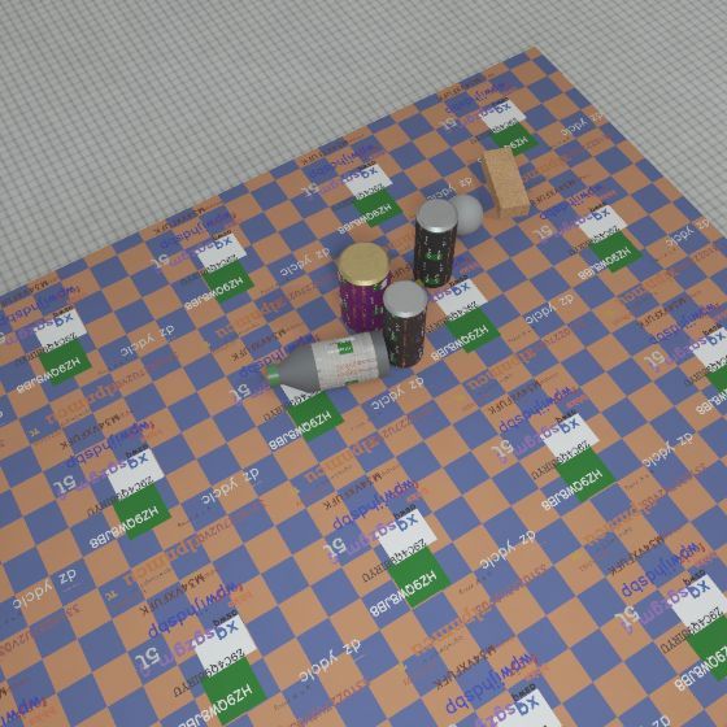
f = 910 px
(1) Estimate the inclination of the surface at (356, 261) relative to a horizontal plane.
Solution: Around 0 deg
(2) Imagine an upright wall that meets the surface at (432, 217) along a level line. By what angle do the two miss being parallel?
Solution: Around 90 deg
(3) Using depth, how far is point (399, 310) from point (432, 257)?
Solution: Around 13.9 cm
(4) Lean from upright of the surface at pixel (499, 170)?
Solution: Around 90 deg
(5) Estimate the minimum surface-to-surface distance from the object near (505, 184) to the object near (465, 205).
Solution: Around 2.8 cm
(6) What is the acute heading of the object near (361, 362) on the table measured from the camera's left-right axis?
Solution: Around 13 deg
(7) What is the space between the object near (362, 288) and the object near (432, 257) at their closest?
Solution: Around 5.2 cm
